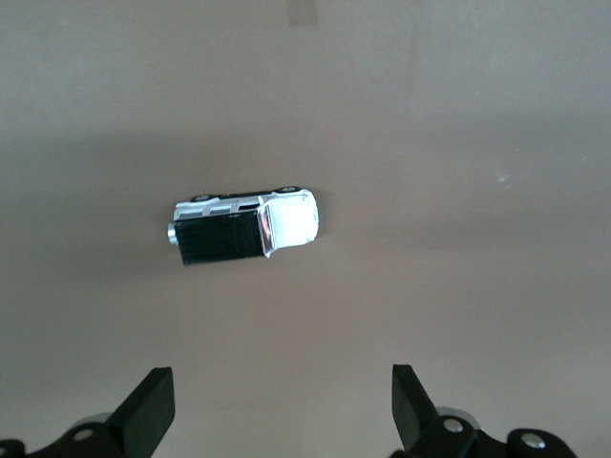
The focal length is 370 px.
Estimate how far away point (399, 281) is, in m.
0.39
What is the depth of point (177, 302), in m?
0.38
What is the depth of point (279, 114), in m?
0.32
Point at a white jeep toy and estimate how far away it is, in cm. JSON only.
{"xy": [242, 227], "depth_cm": 31.2}
